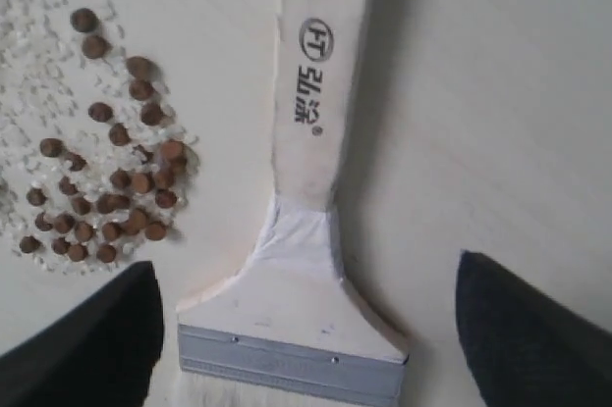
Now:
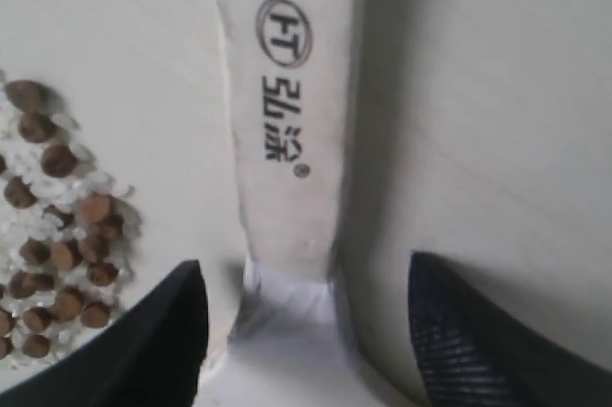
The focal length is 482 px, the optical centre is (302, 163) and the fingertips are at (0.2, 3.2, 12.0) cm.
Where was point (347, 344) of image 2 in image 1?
[335, 261]
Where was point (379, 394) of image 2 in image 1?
[354, 304]
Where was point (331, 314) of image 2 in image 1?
[326, 236]
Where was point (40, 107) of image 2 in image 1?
[146, 76]
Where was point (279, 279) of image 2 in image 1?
[293, 207]
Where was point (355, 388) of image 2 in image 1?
[337, 296]
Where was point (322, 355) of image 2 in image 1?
[316, 268]
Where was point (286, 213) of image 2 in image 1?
[303, 160]
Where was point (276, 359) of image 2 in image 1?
[284, 269]
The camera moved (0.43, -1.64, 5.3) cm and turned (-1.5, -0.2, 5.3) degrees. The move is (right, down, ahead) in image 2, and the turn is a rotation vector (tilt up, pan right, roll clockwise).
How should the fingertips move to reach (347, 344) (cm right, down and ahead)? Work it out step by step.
Match in image 1: (335, 261)
Lens distortion: small
With the camera's turn undone = (335, 261) rotated by (1.5, 0.2, -5.3) degrees = (345, 244)
Shift in y = 244 − 344 = -100 px
Pixels from centre = 244 − 163 = 81 px
Depth = (focal length × move down − pixels from centre × move ahead) ÷ shift = (482 × (-1.64) − 81 × 5.3) ÷ (-100) = (-790.48 − 429.3) ÷ (-100) = -1219.78 ÷ (-100) = 12.2 cm
Right of the camera = (x − centre x) × depth ÷ focal length = (347 − 302) × 12.2 ÷ 482 = 1.1 cm
Down from the camera = (y − centre y) × depth ÷ focal length = (344 − 163) × 12.2 ÷ 482 = 4.6 cm
Offset = (right, down, depth) − fingertips = (1.1, 4.6, 12.2) − (0.2, 3.2, 12.0) = (0.9, 1.4, 0.2) cm
Between the fingers? maybe
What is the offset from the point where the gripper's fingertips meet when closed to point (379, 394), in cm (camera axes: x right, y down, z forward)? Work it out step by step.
Match in image 1: (354, 304)
Lens distortion: small
With the camera's turn undone = (354, 304) rotated by (1.5, 0.2, -5.3) degrees = (367, 285)
Shift in y = 285 − 394 = -109 px
Pixels from centre = 285 − 163 = 122 px
Depth = (focal length × move down − pixels from centre × move ahead) ÷ shift = (482 × (-1.64) − 122 × 5.3) ÷ (-109) = (-790.48 − 646.6) ÷ (-109) = -1437.08 ÷ (-109) = 13.2 cm
Right of the camera = (x − centre x) × depth ÷ focal length = (379 − 302) × 13.2 ÷ 482 = 2.1 cm
Down from the camera = (y − centre y) × depth ÷ focal length = (394 − 163) × 13.2 ÷ 482 = 6.3 cm
Offset = (right, down, depth) − fingertips = (2.1, 6.3, 13.2) − (0.2, 3.2, 12.0) = (1.9, 3.1, 1.2) cm
Between the fingers? no
